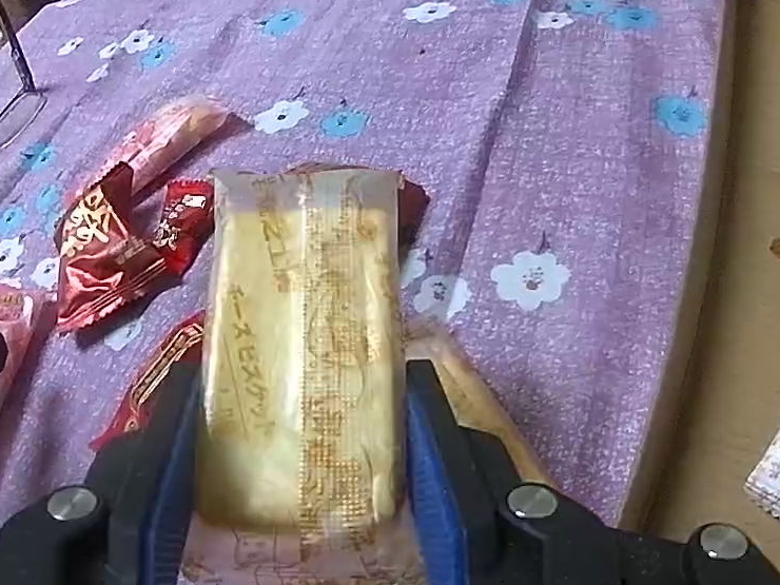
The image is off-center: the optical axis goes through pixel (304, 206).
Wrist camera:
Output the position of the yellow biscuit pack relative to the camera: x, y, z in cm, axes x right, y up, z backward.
(0.0, -2.2, -11.7)

